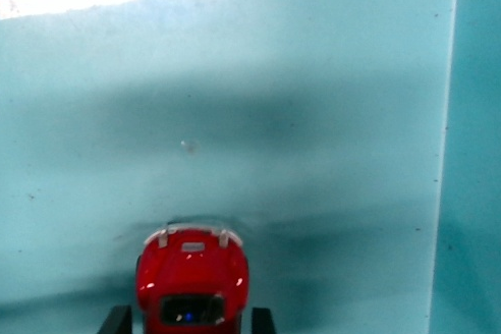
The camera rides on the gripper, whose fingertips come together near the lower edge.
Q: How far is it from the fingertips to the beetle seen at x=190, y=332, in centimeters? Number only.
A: 2.2
